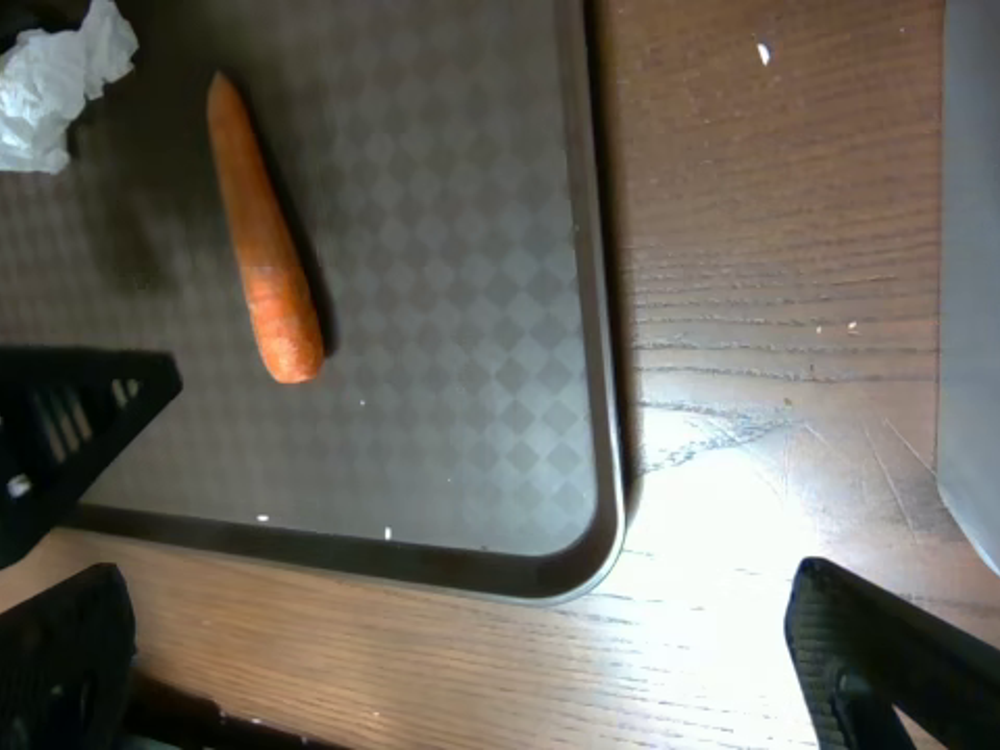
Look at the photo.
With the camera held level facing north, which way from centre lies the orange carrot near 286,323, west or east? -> west
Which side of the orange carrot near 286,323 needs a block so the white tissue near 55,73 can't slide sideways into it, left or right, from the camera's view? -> left
